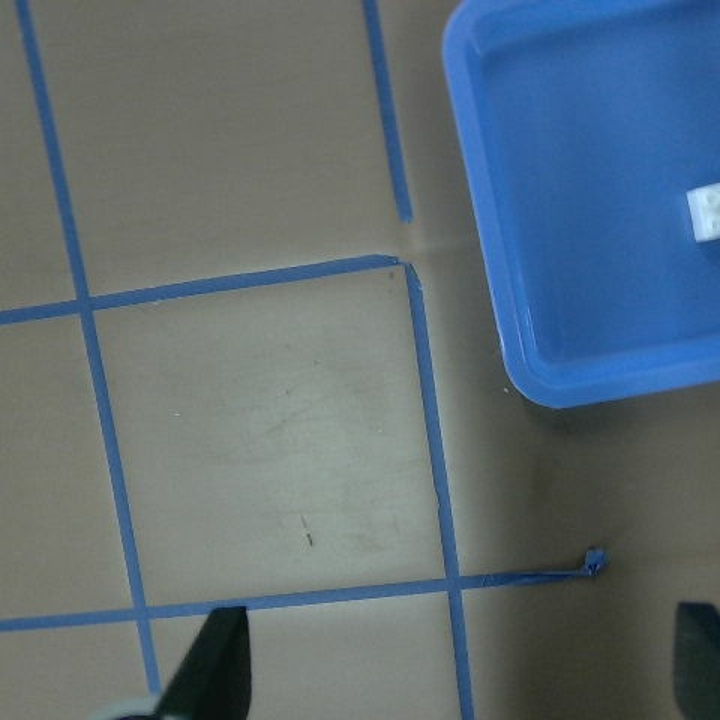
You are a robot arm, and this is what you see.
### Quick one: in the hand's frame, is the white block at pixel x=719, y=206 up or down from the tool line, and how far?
up 128 mm

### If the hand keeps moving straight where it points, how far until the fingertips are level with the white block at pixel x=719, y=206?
about 304 mm

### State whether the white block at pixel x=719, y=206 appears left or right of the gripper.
right

